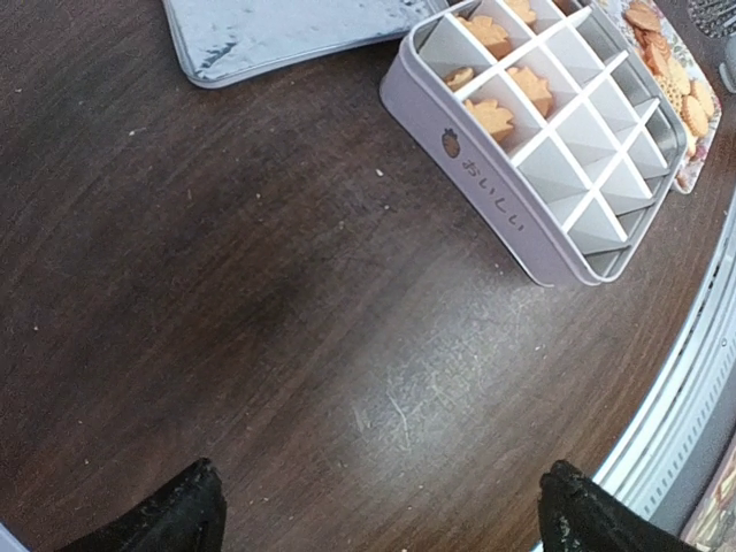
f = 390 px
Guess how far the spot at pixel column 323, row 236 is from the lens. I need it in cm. About 21.3 cm.
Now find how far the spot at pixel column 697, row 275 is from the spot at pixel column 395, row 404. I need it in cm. About 33.5 cm.
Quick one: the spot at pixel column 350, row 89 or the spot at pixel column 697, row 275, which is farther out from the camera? The spot at pixel column 697, row 275.
